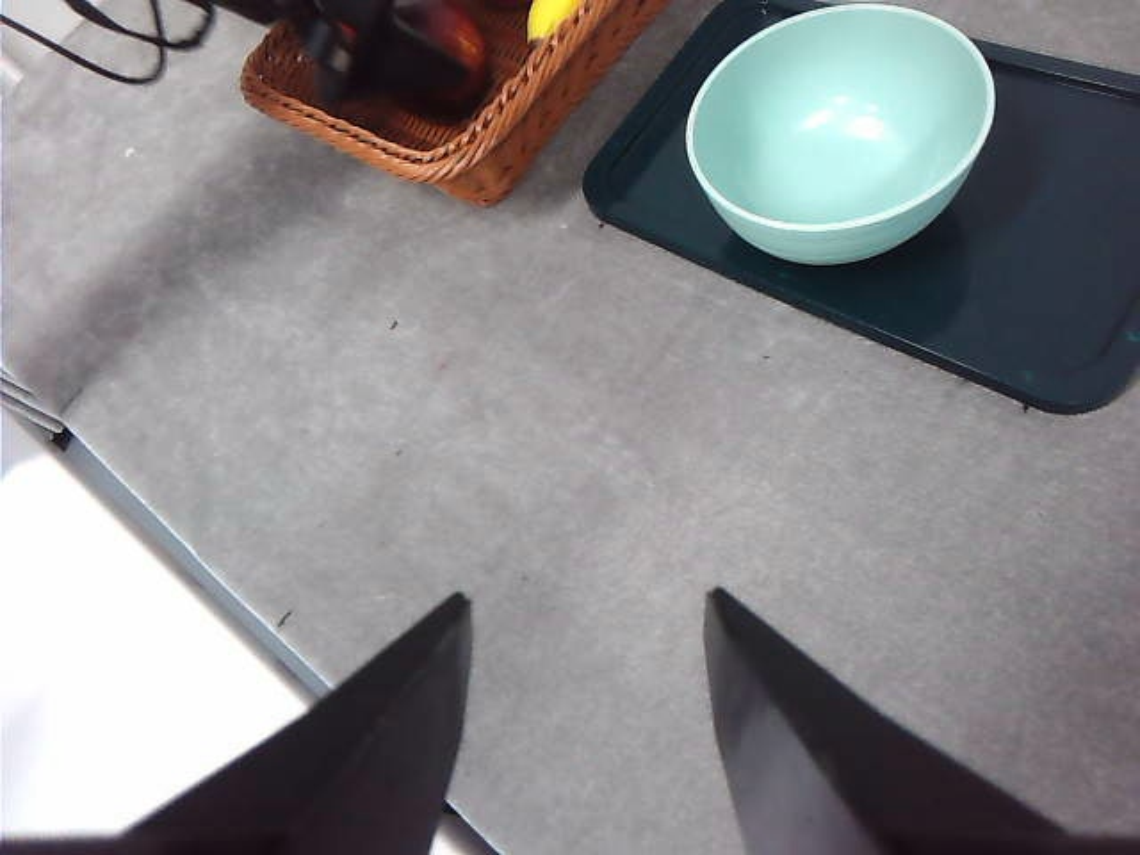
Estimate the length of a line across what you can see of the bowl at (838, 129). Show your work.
Physical size ≈ 12.1 cm
Edges: (716, 210), (973, 47)
Apparent size = √((973 - 716)² + (210 - 47)²) = 304 px
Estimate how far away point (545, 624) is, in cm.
33.3
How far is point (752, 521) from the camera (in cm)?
32.6
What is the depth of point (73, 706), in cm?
38.4
